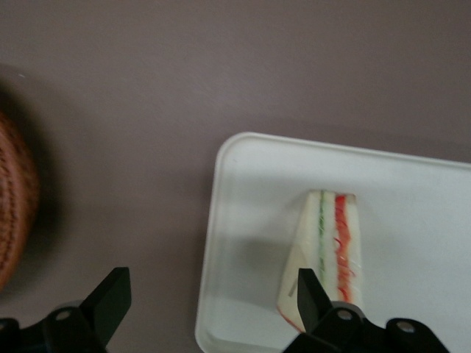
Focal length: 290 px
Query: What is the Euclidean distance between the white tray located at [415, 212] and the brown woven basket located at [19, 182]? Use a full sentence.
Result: The distance of the white tray located at [415, 212] from the brown woven basket located at [19, 182] is about 15 in.
